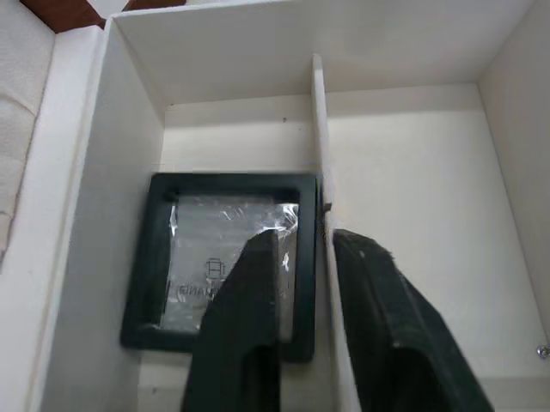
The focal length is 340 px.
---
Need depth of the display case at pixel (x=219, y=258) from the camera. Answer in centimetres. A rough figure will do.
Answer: The depth is 14 centimetres.
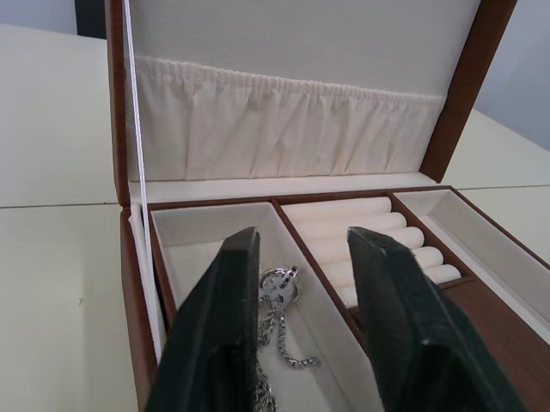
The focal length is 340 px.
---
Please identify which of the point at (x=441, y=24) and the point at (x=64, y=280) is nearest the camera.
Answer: It's the point at (x=64, y=280).
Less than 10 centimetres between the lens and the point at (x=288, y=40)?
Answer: No.
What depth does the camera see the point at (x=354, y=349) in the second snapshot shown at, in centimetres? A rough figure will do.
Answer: 12 centimetres from the camera.
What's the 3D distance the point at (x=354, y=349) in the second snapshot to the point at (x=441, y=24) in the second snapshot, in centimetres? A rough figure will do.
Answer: It comes to 21 centimetres.
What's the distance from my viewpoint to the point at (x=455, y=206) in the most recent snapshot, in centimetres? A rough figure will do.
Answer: Maybe 24 centimetres.
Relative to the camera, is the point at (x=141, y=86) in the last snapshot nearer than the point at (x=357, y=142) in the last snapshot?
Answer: Yes.
